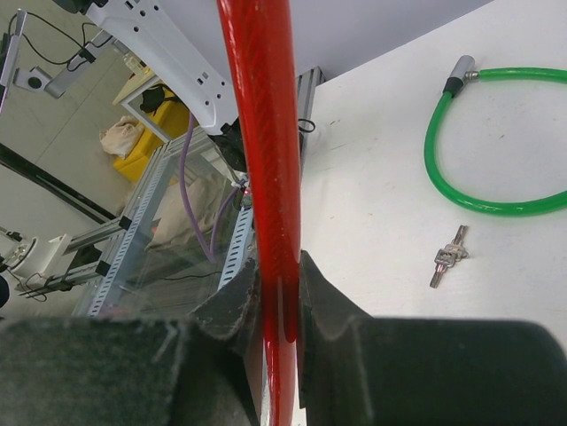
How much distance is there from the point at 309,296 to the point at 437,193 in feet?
1.131

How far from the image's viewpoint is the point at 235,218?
0.603m

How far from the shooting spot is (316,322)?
0.072m

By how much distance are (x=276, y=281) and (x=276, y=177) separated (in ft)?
0.118

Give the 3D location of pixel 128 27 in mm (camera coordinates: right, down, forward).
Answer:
(-176, -212, 385)

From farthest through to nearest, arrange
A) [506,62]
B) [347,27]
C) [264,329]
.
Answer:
[347,27]
[506,62]
[264,329]

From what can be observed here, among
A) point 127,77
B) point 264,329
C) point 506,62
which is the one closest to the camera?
point 264,329

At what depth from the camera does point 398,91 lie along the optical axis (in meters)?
0.535

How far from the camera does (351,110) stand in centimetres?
57.9

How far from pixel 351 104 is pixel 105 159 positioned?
2.529 meters

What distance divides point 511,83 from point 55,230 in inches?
104.41

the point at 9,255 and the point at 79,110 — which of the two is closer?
the point at 9,255

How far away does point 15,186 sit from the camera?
2.182 m

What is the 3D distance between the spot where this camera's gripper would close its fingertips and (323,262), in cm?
28.6

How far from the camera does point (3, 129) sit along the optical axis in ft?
7.093

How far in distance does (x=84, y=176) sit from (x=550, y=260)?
2.800 metres

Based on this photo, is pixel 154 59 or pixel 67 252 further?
pixel 67 252

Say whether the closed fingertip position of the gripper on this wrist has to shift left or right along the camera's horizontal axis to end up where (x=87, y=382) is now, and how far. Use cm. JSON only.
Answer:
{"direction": "left", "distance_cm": 1.7}

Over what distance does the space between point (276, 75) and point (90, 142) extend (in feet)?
9.586

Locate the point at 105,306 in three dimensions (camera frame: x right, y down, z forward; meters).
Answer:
(-0.364, 0.185, 0.697)

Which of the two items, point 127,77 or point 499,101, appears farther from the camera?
point 127,77

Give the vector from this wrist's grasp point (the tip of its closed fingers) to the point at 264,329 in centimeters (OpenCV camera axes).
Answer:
(-0.5, 2.0, -3.6)

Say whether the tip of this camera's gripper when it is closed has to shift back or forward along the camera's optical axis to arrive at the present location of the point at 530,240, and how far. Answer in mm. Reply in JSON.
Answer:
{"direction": "forward", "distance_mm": 158}

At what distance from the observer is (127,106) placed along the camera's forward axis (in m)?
2.215

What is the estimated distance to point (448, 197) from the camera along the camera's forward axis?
370 millimetres

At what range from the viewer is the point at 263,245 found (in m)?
0.098

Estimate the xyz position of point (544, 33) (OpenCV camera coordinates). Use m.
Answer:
(0.329, -0.230, 0.434)
